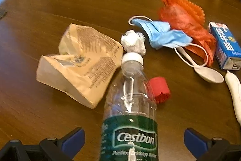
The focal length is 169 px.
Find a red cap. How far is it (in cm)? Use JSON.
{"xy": [159, 89], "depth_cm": 23.0}
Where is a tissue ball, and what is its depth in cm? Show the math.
Location: (133, 41)
Endpoints: (120, 39), (144, 44)
Apparent size = √((144 − 120)² + (44 − 39)²) = 25 px
Actual size ≈ 4.2 cm
Depth = focal length × actual size / apparent size = 169 × 4.2 / 25 = 28.4 cm
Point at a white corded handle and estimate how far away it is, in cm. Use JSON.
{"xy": [237, 96], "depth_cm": 25.9}
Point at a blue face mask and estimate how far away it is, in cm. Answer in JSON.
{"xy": [162, 34], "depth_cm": 29.7}
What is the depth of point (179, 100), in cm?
25.9
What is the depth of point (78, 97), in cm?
19.7
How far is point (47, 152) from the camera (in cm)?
7.0
